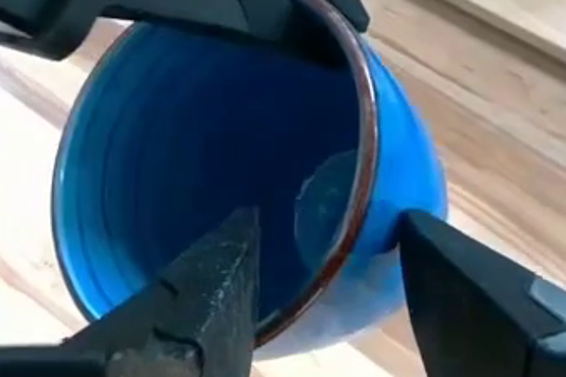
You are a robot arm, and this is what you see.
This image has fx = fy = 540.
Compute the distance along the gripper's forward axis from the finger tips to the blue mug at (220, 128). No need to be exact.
approximately 0.06 metres
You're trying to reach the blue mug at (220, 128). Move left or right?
left
